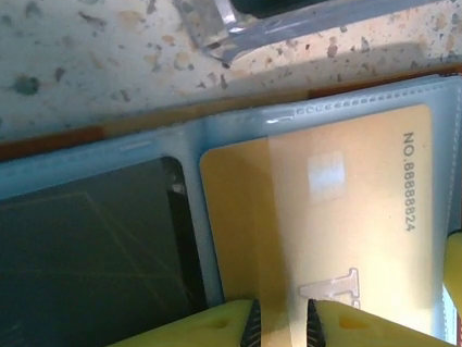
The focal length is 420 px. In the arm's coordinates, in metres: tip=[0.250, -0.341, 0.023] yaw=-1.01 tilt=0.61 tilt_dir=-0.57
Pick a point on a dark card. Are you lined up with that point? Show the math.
Dark card: pixel (51, 263)
Going straight down, the gripper lands at: (281, 319)
Offset right in the image ≈ -0.043 m
Offset up in the image ≈ 0.022 m
Image right, in the arm's axes = (cos(yaw), sin(yaw)) = (cos(-1.01), sin(-1.01)) = (0.532, -0.847)
Image up, in the arm's axes = (-sin(yaw), cos(yaw)) = (0.847, 0.532)
Move = offset right × image right + offset up × image up = -0.043 × (0.532, -0.847) + 0.022 × (0.847, 0.532) = (-0.004, 0.048) m
Target = tip + move = (0.250, -0.341) + (-0.004, 0.048) = (0.246, -0.293) m
Distance to move = √((-0.004)² + 0.048²) = 0.048 m
Lined up (within 0.02 m)? 0.048 ≥ 0.02, so no
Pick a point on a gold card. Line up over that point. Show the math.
Gold card: pixel (345, 221)
Going straight down, the gripper lands at: (281, 319)
Offset right in the image ≈ 0.016 m
Offset up in the image ≈ 0.021 m
Image right, in the arm's axes = (cos(yaw), sin(yaw)) = (cos(-1.01), sin(-1.01)) = (0.532, -0.847)
Image up, in the arm's axes = (-sin(yaw), cos(yaw)) = (0.847, 0.532)
Move = offset right × image right + offset up × image up = 0.016 × (0.532, -0.847) + 0.021 × (0.847, 0.532) = (0.026, -0.002) m
Target = tip + move = (0.250, -0.341) + (0.026, -0.002) = (0.276, -0.343) m
Distance to move = √(0.026² + (-0.002)²) = 0.026 m
Already lined up (within 0.02 m)? 0.026 ≥ 0.02, so no
